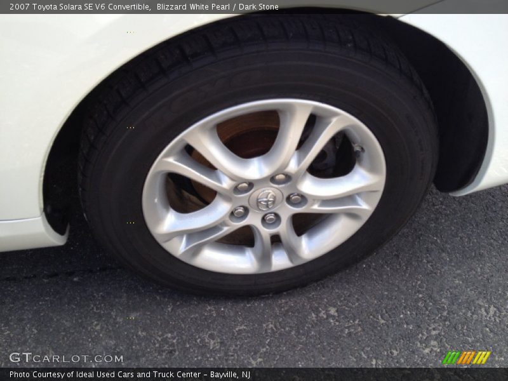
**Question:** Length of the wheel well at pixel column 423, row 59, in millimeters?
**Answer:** 824 mm

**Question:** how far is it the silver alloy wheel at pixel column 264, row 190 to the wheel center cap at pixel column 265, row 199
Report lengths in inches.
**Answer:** 0.7 in

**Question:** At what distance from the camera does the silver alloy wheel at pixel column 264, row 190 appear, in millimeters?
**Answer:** 1542 mm

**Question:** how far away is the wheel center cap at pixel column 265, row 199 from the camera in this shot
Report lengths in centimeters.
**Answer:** 155.2 cm

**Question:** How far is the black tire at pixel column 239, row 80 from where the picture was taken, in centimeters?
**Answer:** 138.3 cm

